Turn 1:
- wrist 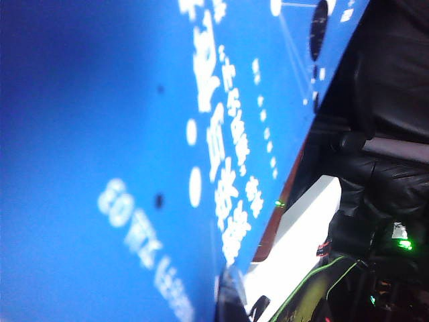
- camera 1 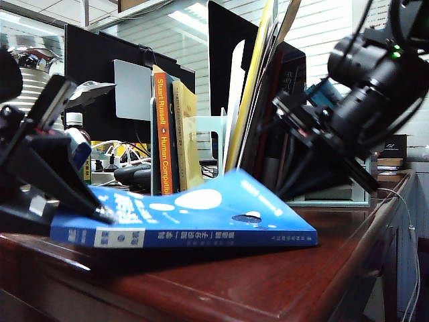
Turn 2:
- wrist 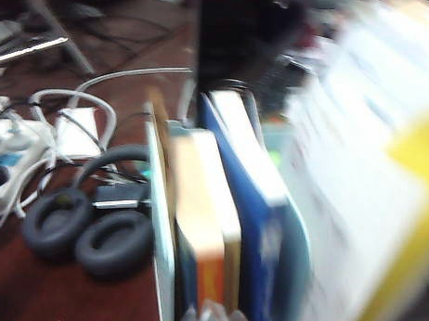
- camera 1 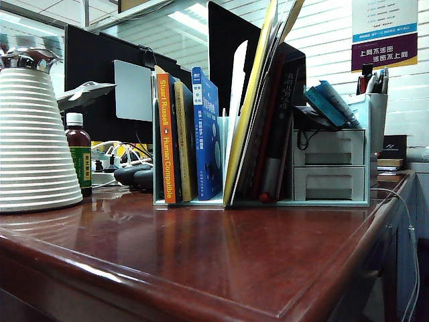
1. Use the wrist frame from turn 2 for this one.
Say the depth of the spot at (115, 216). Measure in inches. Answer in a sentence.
Seen from the camera, the spot at (115, 216) lies at a depth of 21.9 inches.
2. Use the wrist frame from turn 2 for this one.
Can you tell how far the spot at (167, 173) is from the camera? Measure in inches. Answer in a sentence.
The estimated depth of the spot at (167, 173) from the camera is 12.1 inches.
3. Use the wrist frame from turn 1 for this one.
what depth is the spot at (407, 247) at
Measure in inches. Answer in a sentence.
The spot at (407, 247) appears at a camera distance of 15.9 inches.
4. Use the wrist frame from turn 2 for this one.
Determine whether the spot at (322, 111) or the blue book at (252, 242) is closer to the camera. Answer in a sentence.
Comparing the spot at (322, 111) with the blue book at (252, 242), the nearer to the camera is the blue book at (252, 242).
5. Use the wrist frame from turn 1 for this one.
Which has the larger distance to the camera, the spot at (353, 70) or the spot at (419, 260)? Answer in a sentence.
Seen from the camera, of the spot at (353, 70) and the spot at (419, 260) the further one is the spot at (353, 70).
